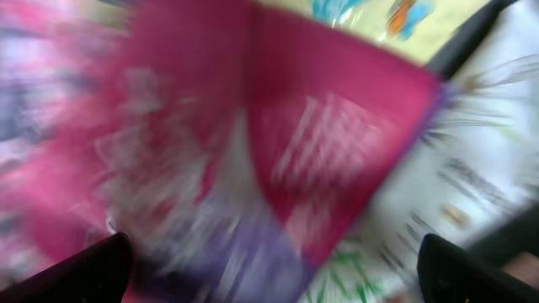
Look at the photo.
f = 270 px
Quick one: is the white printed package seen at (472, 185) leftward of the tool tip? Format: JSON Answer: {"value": false}
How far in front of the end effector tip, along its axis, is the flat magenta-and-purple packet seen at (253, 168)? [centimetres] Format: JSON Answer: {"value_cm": 3.2}
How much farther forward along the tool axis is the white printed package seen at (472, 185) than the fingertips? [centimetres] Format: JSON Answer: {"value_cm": 3.0}
